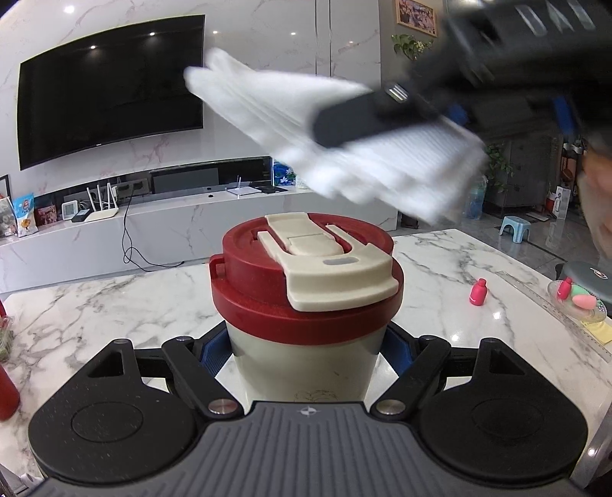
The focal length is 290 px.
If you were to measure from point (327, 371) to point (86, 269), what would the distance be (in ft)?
5.507

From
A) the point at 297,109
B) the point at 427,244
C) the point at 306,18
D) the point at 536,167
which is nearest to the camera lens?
the point at 297,109

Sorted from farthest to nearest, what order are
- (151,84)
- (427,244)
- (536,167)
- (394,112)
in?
(536,167), (151,84), (427,244), (394,112)

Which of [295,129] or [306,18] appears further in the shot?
[306,18]

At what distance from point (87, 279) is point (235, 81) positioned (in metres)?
1.679

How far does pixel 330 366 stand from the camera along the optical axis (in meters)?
0.100

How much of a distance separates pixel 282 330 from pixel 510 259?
2.209ft

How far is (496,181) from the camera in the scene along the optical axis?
225.1cm

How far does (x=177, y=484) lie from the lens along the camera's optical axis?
3.5 centimetres

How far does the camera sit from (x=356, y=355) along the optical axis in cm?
10.2

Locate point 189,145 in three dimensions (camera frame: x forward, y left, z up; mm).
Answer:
(1479, 689, 640)

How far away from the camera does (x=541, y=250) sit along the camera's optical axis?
5.487 ft

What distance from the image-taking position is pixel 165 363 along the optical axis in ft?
0.277

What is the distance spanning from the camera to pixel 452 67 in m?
0.062

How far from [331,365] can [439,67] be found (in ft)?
0.351

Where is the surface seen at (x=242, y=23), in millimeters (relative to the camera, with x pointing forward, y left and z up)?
(1262, 391, 1397)

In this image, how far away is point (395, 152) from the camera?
0.089m

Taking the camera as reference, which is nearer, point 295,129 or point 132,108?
point 295,129

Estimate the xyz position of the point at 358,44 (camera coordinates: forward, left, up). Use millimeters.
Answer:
(1560, -354, 1458)

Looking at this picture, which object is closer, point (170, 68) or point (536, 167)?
point (170, 68)

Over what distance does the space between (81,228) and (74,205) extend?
28.6 centimetres

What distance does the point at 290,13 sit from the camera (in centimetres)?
132.2

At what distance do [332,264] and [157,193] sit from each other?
1.730 metres
